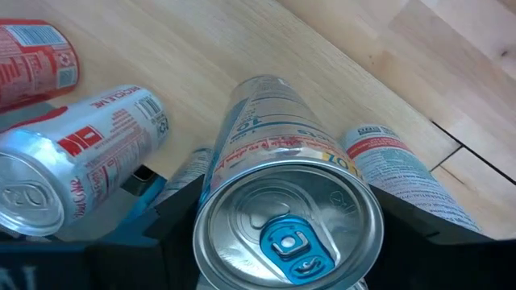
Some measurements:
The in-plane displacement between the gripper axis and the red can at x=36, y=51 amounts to 17.1 centimeters to the left and 5.3 centimeters up.
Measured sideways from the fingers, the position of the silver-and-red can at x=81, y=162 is 10.6 centimeters to the left.
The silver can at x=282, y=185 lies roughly 4.0 centimeters from the fingertips.
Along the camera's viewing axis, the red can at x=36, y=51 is 19.0 centimeters out.
